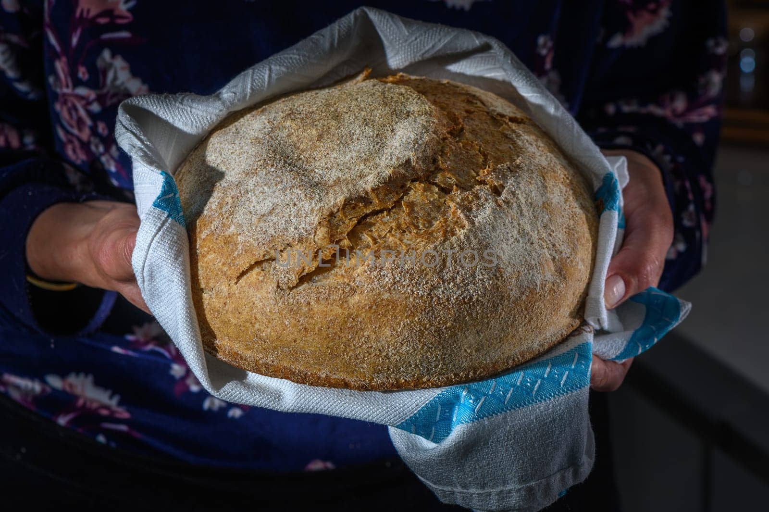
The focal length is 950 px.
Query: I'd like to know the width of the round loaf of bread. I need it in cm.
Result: 25.8
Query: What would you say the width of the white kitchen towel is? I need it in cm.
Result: 37.5
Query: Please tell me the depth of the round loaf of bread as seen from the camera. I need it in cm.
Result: 60.5
